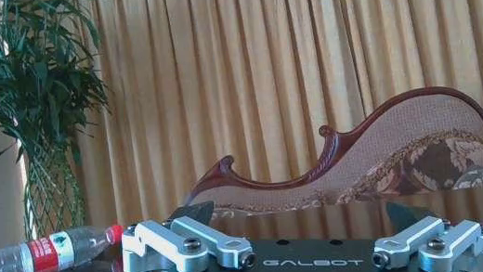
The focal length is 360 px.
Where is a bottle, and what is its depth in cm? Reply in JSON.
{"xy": [23, 263], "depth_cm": 53.5}
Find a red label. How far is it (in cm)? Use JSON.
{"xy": [42, 249], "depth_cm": 55.6}
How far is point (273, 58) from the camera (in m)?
2.502
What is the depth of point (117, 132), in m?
2.698
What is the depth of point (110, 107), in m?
2.695
